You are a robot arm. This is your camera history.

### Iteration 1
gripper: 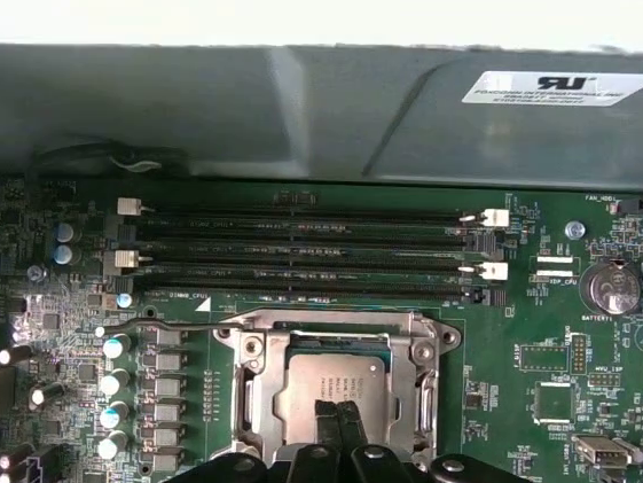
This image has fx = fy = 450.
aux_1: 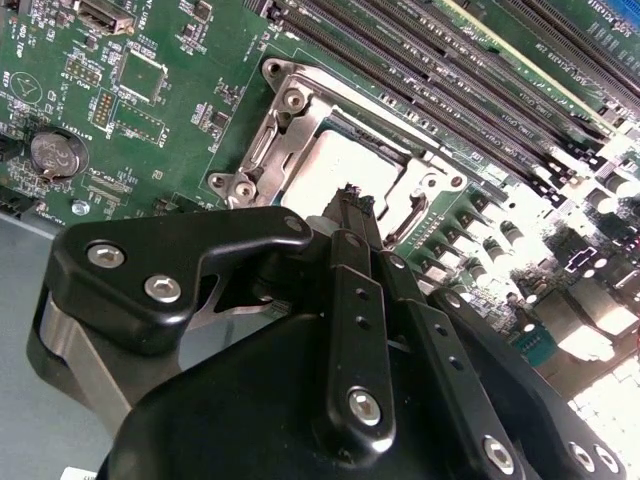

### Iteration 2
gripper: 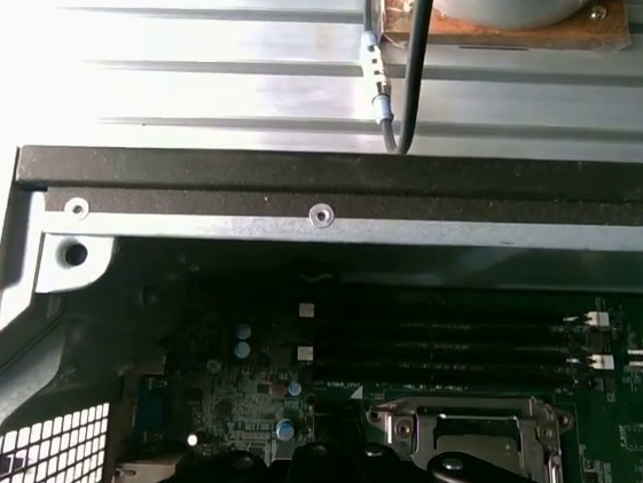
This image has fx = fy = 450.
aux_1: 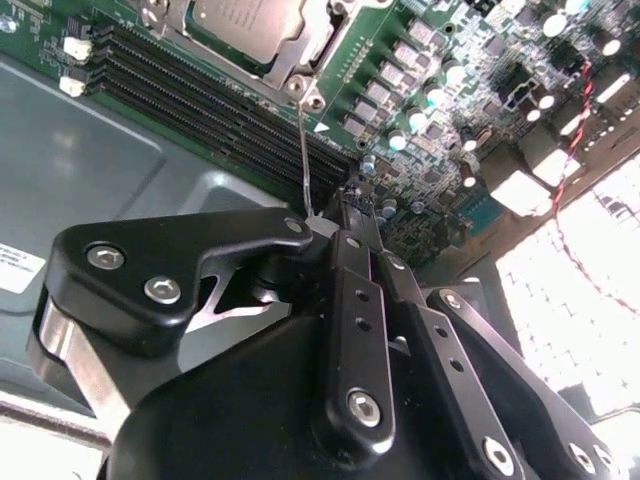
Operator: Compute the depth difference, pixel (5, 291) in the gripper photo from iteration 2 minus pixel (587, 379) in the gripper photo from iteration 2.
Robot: -13cm.
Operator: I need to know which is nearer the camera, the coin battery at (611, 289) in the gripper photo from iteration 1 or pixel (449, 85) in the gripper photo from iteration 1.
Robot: Pixel (449, 85) in the gripper photo from iteration 1.
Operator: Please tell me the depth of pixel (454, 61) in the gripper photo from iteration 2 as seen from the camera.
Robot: 29cm.
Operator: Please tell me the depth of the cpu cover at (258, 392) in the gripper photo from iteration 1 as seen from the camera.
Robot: 18cm.
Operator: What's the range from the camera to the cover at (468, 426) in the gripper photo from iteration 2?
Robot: 22cm.
